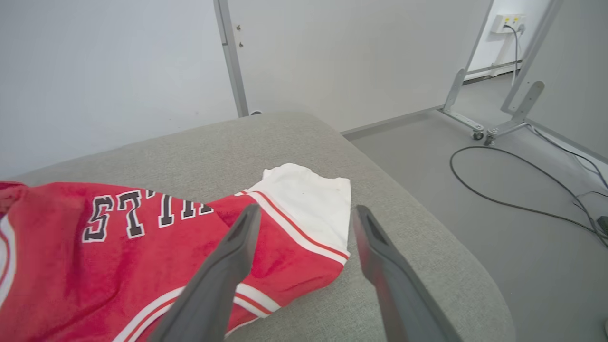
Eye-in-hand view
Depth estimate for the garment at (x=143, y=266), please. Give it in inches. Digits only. 7.9
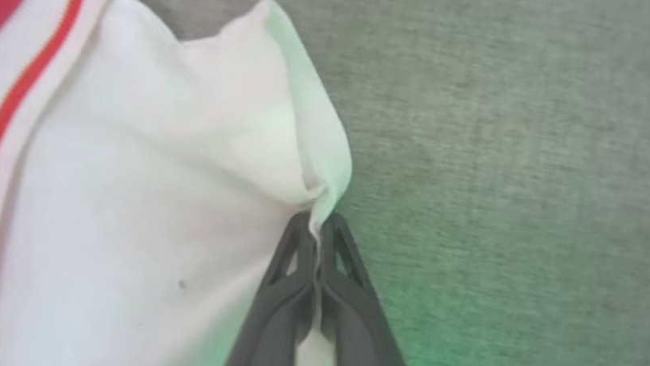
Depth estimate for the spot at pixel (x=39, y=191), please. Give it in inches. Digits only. 3.7
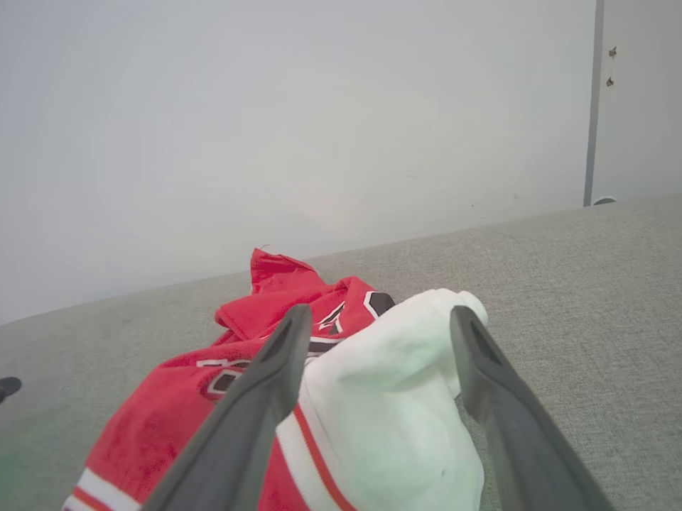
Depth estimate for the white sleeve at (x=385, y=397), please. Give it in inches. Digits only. 5.6
